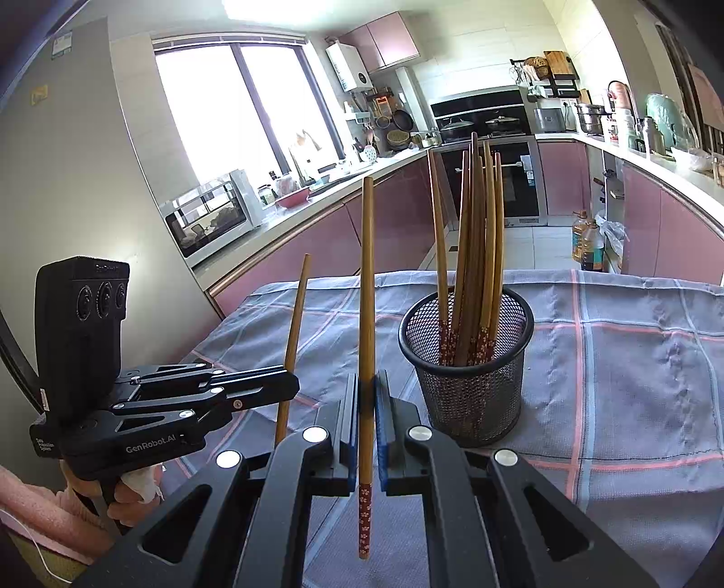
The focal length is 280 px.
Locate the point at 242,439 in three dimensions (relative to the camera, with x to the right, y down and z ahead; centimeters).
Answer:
(-13.6, 14.2, 27.0)

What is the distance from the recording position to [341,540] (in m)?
0.156

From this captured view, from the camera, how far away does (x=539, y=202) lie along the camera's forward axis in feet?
6.021

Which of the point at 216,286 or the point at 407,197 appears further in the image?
the point at 407,197

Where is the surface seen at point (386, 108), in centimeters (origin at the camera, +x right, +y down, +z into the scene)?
(23.0, -205.1, 222.1)

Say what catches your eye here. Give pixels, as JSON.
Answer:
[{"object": "black wire-mesh holder", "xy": [466, 362]}]

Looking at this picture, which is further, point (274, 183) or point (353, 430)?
point (274, 183)

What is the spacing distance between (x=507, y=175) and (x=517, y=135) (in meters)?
0.365

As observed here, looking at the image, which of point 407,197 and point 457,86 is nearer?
point 407,197

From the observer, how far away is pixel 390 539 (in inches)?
5.83

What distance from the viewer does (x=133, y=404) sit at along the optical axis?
0.103m

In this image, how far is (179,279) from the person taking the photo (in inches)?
21.37

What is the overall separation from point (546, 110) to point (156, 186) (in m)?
2.682

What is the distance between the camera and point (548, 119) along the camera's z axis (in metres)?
1.439

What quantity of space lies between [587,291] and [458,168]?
2.204 meters

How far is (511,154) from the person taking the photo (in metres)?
1.715

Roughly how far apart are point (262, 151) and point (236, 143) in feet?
0.688

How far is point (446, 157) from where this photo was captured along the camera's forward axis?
2009mm
